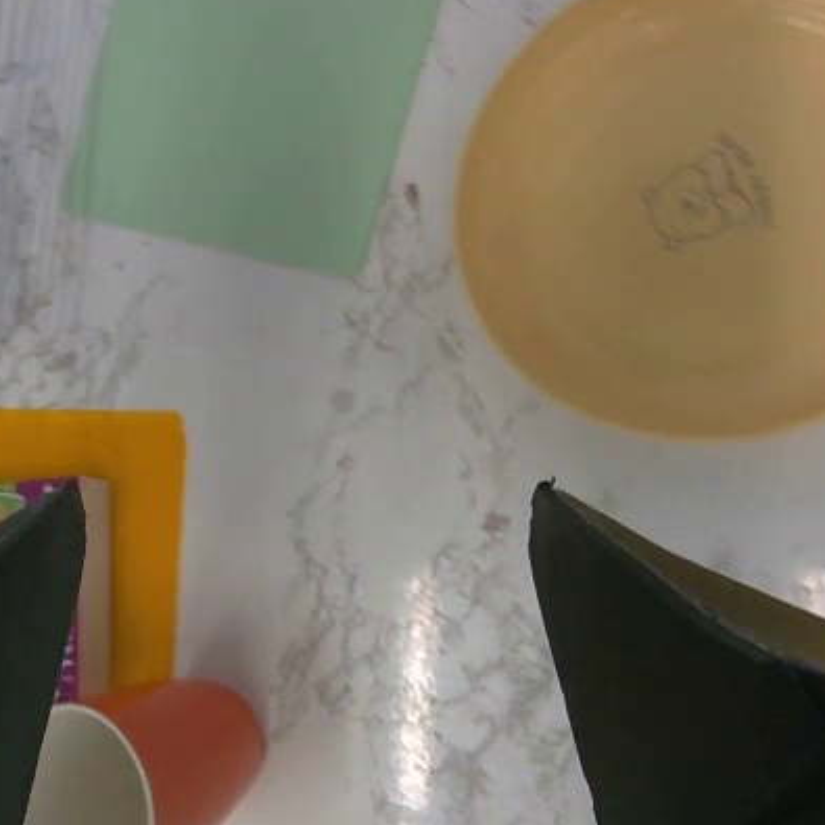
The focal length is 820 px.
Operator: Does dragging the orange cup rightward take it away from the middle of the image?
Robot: no
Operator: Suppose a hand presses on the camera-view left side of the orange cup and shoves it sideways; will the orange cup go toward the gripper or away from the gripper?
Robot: toward the gripper
